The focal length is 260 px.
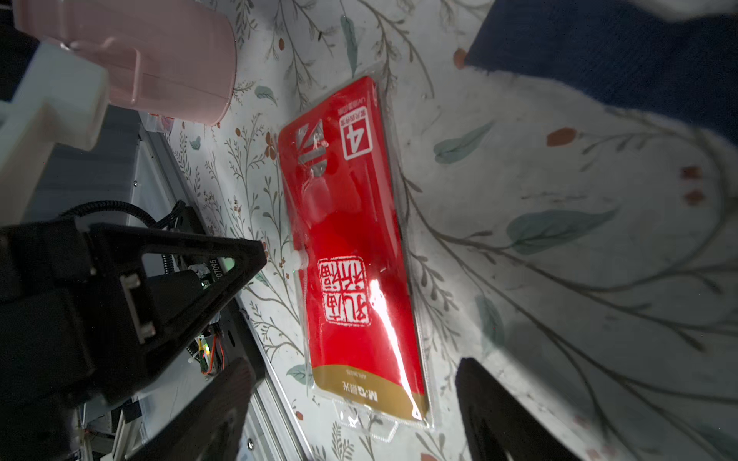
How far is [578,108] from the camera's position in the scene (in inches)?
3.39

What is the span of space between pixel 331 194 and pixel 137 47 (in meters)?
0.160

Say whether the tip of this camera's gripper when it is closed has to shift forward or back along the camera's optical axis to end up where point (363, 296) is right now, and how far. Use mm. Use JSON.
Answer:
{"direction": "forward", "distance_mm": 41}

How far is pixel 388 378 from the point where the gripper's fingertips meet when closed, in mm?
45

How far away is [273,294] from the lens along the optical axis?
202 mm

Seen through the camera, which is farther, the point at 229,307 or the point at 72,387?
the point at 229,307

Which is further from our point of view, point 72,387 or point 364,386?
point 364,386

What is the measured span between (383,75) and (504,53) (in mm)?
56

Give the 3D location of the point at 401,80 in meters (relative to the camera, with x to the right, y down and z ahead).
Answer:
(0.020, -0.066, 0.125)

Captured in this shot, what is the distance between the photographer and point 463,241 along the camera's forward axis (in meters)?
0.111

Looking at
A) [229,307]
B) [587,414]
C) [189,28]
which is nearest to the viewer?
[587,414]

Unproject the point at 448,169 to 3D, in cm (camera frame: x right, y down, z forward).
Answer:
(3.9, -2.3, 11.3)

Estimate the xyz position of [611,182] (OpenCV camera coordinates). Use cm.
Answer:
(8.0, -1.3, 8.2)

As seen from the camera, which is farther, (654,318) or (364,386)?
(364,386)

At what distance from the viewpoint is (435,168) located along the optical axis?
117mm

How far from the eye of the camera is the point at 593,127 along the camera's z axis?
0.275 ft

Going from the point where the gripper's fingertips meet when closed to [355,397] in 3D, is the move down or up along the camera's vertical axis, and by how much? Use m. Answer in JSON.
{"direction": "down", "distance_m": 0.041}

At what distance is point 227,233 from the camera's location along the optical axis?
9.57 inches

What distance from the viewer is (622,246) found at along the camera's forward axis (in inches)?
3.20

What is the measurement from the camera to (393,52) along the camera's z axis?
0.127m

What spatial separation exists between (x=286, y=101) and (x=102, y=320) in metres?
0.148

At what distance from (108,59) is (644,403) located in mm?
297

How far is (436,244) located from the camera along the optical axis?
0.119m

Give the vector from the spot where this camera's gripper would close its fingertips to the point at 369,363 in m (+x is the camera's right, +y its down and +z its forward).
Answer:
(0.005, 0.017, 0.043)

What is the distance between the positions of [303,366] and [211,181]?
187 millimetres

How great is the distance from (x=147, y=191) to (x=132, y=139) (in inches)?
3.13

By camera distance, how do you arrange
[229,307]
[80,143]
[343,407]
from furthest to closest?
[229,307]
[343,407]
[80,143]
